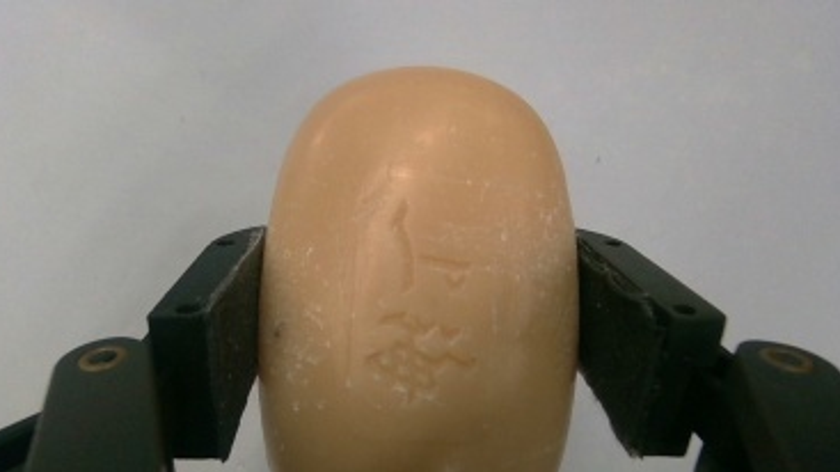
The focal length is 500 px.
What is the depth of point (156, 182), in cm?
17.4
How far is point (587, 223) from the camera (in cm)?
16.8
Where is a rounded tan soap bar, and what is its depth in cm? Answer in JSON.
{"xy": [420, 280], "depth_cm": 8.1}
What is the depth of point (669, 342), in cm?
7.2
